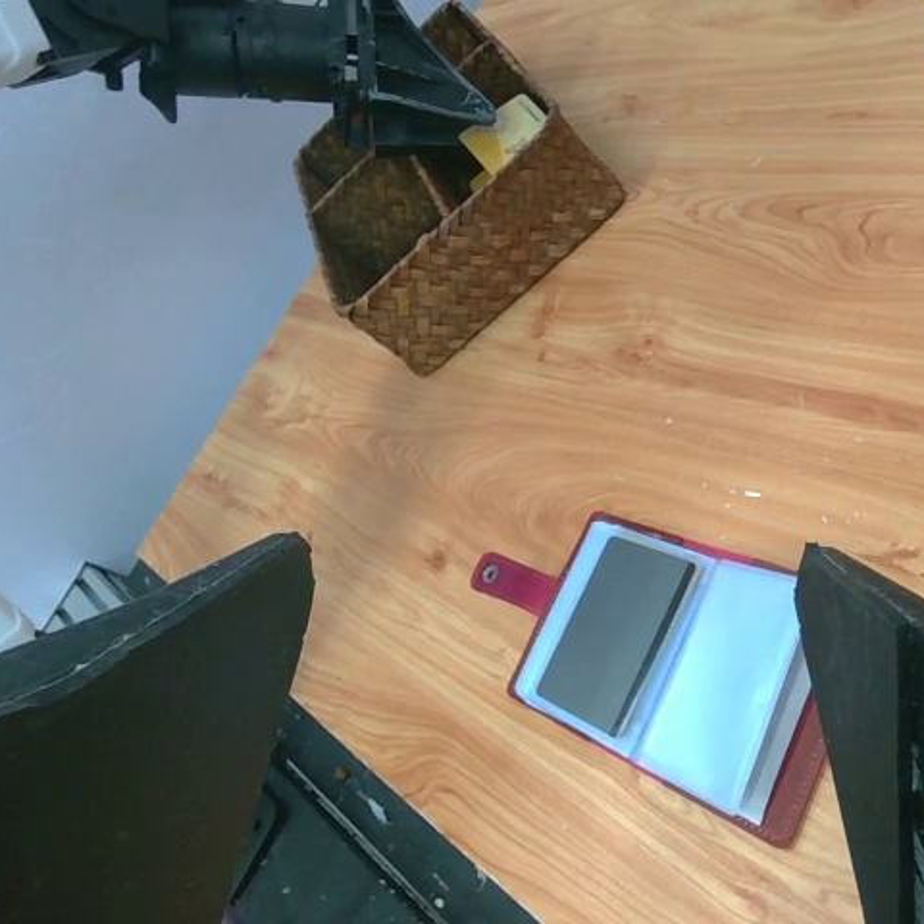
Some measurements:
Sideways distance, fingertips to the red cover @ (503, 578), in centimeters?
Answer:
Maybe 3.7 cm left.
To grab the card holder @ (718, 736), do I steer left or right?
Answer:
The card holder @ (718, 736)? right.
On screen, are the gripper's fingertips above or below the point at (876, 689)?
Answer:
In the photo, the gripper's fingertips are above the point at (876, 689).
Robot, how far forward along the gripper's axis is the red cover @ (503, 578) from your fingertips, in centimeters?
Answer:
The red cover @ (503, 578): 15.4 cm.
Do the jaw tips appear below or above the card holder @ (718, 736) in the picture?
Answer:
In the picture, the jaw tips are above the card holder @ (718, 736).
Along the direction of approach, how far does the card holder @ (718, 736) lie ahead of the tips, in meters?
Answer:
0.043 m ahead.
